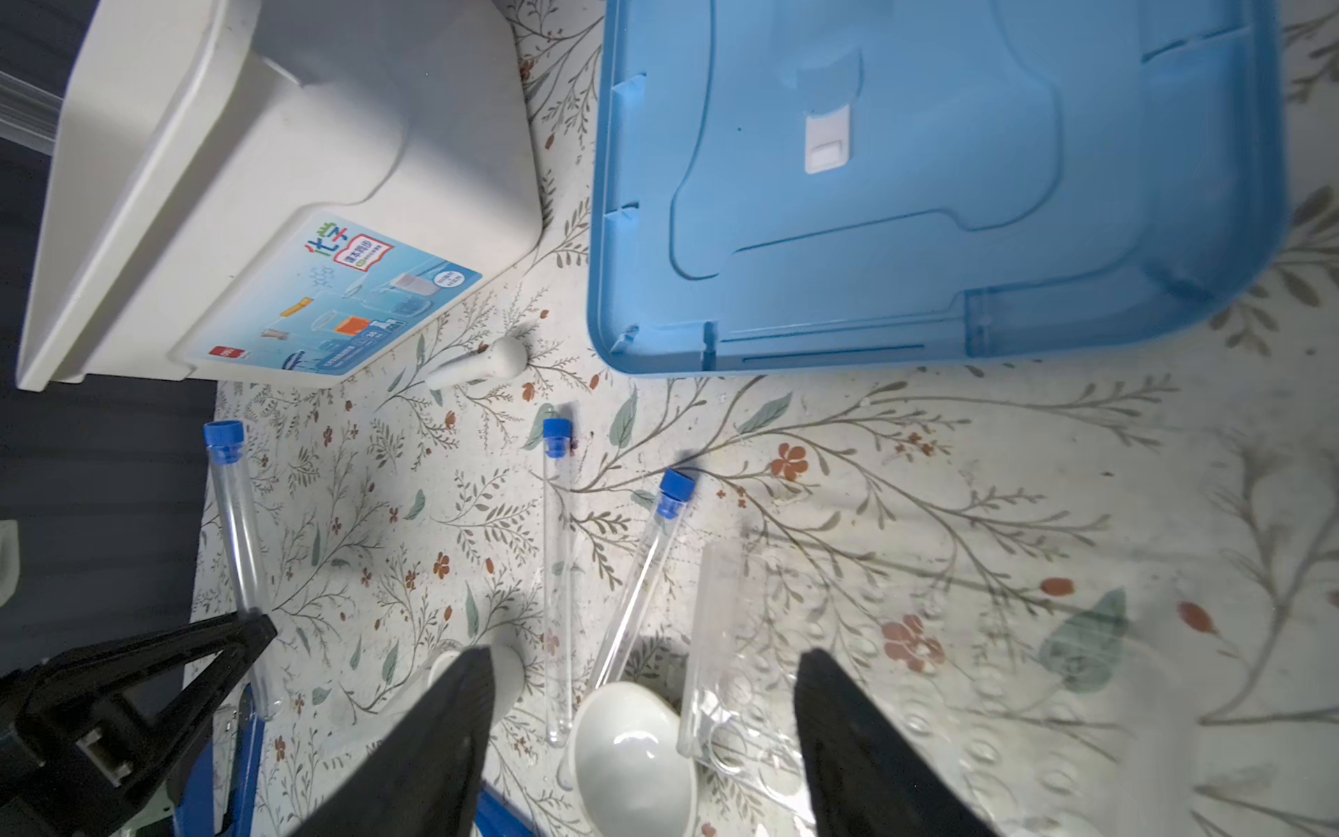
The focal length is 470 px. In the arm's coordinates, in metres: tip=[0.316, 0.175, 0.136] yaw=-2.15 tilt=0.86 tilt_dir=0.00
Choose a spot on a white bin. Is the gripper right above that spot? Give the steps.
White bin: at (290, 145)
Where the gripper would land: (797, 592)
Offset right in the picture ≈ -0.153 m
Offset up in the picture ≈ 0.168 m
Picture right, in the arm's axes = (cos(yaw), sin(yaw)) = (cos(-2.15), sin(-2.15)) = (-0.547, -0.837)
Picture up, in the arm's axes = (-sin(yaw), cos(yaw)) = (0.837, -0.547)
Move = offset right × picture right + offset up × picture up = -0.153 × (-0.547, -0.837) + 0.168 × (0.837, -0.547) = (0.224, 0.036) m
Target = tip + move = (0.316, 0.175) + (0.224, 0.036) = (0.540, 0.211) m
Distance to move = √(0.224² + 0.036²) = 0.227 m
Lined up (within 0.02 m)? 0.227 ≥ 0.02, so no
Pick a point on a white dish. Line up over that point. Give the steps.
White dish: at (630, 754)
Where the gripper would land: (797, 592)
Offset right in the picture ≈ -0.077 m
Offset up in the picture ≈ -0.070 m
Picture right, in the arm's axes = (cos(yaw), sin(yaw)) = (cos(-2.15), sin(-2.15)) = (-0.547, -0.837)
Picture up, in the arm's axes = (-sin(yaw), cos(yaw)) = (0.837, -0.547)
Move = offset right × picture right + offset up × picture up = -0.077 × (-0.547, -0.837) + (-0.070) × (0.837, -0.547) = (-0.016, 0.103) m
Target = tip + move = (0.316, 0.175) + (-0.016, 0.103) = (0.300, 0.278) m
Distance to move = √((-0.016)² + 0.103²) = 0.104 m
Lined up already (within 0.02 m)? 0.104 ≥ 0.02, so no
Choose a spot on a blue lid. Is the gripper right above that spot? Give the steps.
Blue lid: at (942, 182)
Where the gripper would land: (797, 592)
Offset right in the picture ≈ 0.069 m
Offset up in the picture ≈ 0.148 m
Picture right, in the arm's axes = (cos(yaw), sin(yaw)) = (cos(-2.15), sin(-2.15)) = (-0.547, -0.837)
Picture up, in the arm's axes = (-sin(yaw), cos(yaw)) = (0.837, -0.547)
Move = offset right × picture right + offset up × picture up = 0.069 × (-0.547, -0.837) + 0.148 × (0.837, -0.547) = (0.086, -0.139) m
Target = tip + move = (0.316, 0.175) + (0.086, -0.139) = (0.402, 0.036) m
Distance to move = √(0.086² + (-0.139)²) = 0.163 m
Lined up (within 0.02 m)? 0.163 ≥ 0.02, so no
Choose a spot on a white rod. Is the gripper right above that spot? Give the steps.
White rod: at (478, 367)
Where the gripper would land: (797, 592)
Offset right in the picture ≈ -0.182 m
Offset up in the picture ≈ 0.116 m
Picture right, in the arm's axes = (cos(yaw), sin(yaw)) = (cos(-2.15), sin(-2.15)) = (-0.547, -0.837)
Picture up, in the arm's axes = (-sin(yaw), cos(yaw)) = (0.837, -0.547)
Move = offset right × picture right + offset up × picture up = -0.182 × (-0.547, -0.837) + 0.116 × (0.837, -0.547) = (0.197, 0.089) m
Target = tip + move = (0.316, 0.175) + (0.197, 0.089) = (0.513, 0.264) m
Distance to move = √(0.197² + 0.089²) = 0.216 m
Lined up (within 0.02 m)? 0.216 ≥ 0.02, so no
